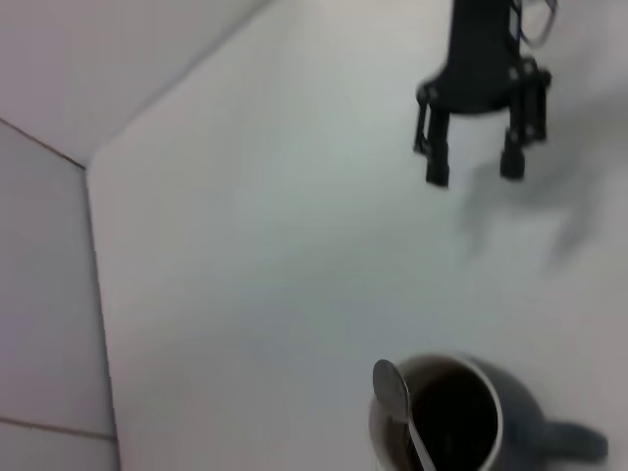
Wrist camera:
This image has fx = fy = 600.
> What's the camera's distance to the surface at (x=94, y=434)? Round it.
Around 56 cm.
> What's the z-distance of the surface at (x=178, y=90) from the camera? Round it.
Approximately 75 cm.
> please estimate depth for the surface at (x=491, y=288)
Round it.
Looks like 42 cm.
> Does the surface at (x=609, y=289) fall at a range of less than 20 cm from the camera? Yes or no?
No.
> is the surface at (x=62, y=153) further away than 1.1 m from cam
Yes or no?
No.
